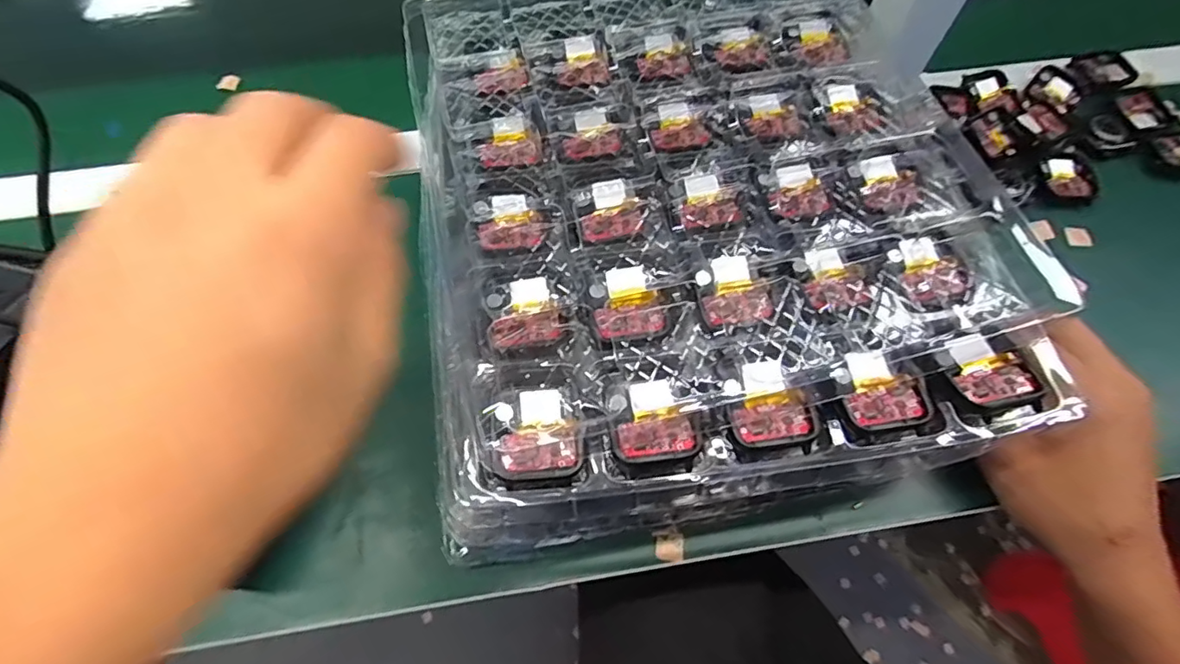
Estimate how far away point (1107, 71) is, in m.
0.450
